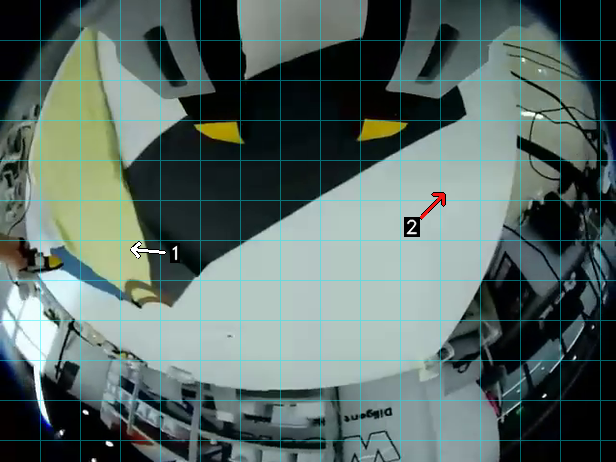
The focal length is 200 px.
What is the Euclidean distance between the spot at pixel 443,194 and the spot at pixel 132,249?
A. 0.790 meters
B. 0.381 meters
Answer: B.
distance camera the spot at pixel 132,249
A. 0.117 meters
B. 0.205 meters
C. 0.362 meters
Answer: B.
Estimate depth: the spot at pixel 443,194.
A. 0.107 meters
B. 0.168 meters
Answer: B.
